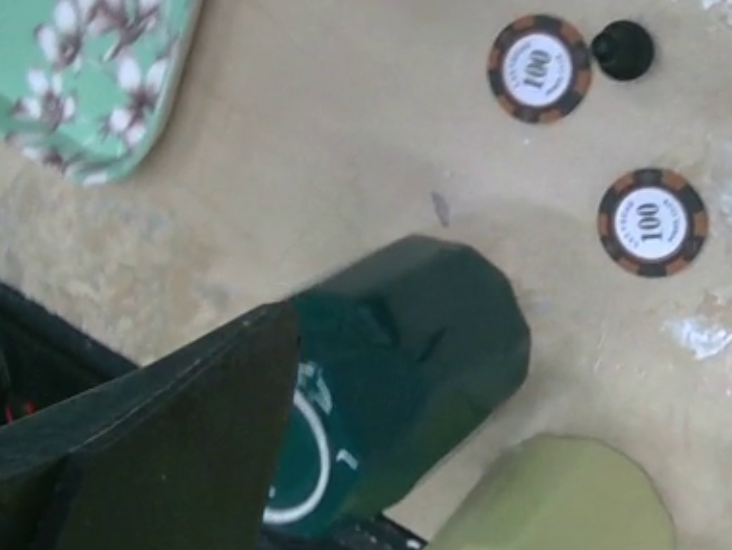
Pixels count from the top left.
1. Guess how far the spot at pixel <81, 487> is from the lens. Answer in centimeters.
Around 8.7 centimeters.
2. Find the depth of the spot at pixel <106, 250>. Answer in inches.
Around 17.0 inches.
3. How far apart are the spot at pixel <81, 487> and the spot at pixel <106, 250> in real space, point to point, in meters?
Around 0.361 meters.
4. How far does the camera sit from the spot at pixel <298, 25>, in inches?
Around 13.7 inches.
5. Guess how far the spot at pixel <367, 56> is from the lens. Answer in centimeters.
Around 33.6 centimeters.
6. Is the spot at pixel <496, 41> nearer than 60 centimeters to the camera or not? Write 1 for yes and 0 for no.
1
